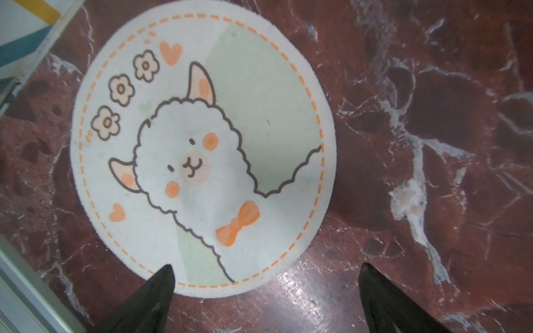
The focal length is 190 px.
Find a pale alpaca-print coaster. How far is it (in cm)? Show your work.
Location: (204, 149)
Endpoints: (137, 17), (268, 279)
Size in pixels = √((268 − 137)² + (279 − 17)²) = 293 px
Actual size ≈ 17.7 cm
Depth = focal length × actual size / size in pixels = 190 × 17.7 / 293 = 11.5 cm
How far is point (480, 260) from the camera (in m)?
0.113
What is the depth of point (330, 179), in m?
0.114
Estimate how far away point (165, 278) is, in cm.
8.7
